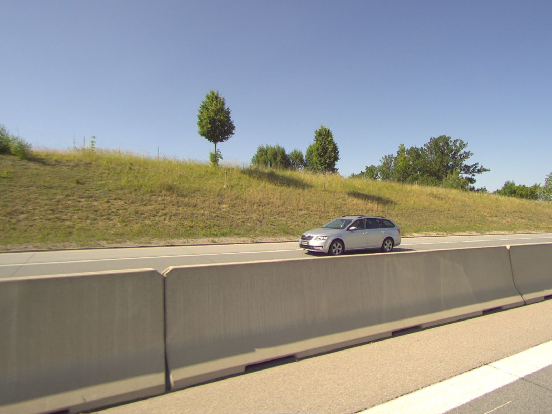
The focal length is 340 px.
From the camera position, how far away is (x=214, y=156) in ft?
96.5

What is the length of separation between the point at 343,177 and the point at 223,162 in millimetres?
13285

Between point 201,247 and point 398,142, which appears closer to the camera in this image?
point 201,247

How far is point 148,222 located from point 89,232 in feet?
9.88

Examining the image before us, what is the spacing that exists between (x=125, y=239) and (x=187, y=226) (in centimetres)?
400

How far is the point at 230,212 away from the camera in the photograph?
22125mm

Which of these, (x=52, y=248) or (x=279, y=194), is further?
(x=279, y=194)

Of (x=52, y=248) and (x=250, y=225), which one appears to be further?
(x=250, y=225)

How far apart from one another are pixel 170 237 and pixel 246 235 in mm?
4132

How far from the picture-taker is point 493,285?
18.5 feet

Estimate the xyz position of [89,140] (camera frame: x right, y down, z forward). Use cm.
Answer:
(-1335, -458, 2506)

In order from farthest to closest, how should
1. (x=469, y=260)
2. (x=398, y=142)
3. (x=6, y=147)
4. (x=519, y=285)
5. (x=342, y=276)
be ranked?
1. (x=398, y=142)
2. (x=6, y=147)
3. (x=519, y=285)
4. (x=469, y=260)
5. (x=342, y=276)

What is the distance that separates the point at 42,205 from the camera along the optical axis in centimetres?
1798

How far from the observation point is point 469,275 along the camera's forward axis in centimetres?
539

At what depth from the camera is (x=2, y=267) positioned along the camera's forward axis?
9170 mm

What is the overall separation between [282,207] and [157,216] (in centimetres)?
861

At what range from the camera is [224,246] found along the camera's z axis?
1451 centimetres

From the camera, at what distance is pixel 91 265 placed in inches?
379

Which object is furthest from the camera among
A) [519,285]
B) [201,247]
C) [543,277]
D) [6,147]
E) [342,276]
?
[6,147]

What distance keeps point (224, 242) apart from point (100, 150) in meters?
14.4

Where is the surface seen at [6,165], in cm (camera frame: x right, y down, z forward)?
(-1599, -236, 2095)

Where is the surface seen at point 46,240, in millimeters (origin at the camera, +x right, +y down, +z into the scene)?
(-9668, 1356, 14747)

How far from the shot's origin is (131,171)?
24214 millimetres
